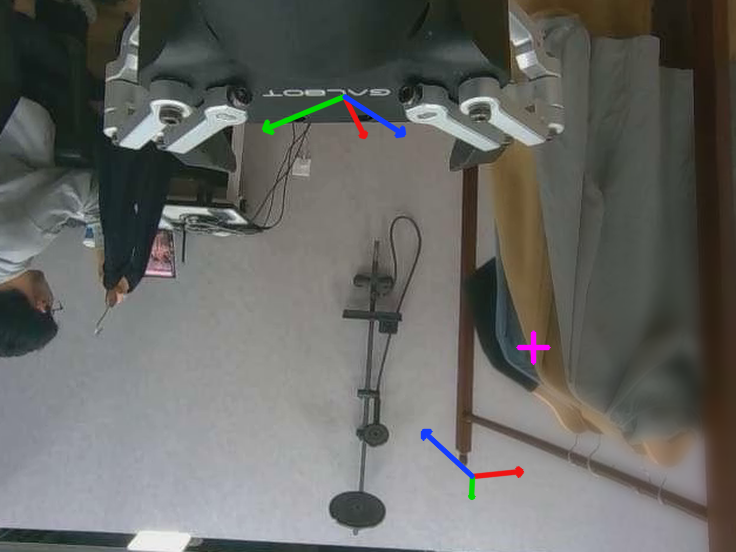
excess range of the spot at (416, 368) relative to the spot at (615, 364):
4.8 feet.
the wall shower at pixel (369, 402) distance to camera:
7.1 feet.
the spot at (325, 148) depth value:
7.5 feet.
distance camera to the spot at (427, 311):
7.4 feet.
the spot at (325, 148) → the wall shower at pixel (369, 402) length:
4.1 feet.
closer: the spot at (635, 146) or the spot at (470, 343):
The spot at (635, 146).
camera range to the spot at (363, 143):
7.6 feet.
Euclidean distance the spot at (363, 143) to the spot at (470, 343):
4.3 feet.
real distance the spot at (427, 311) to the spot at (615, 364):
4.9 feet.
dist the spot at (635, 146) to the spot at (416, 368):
5.2 feet.
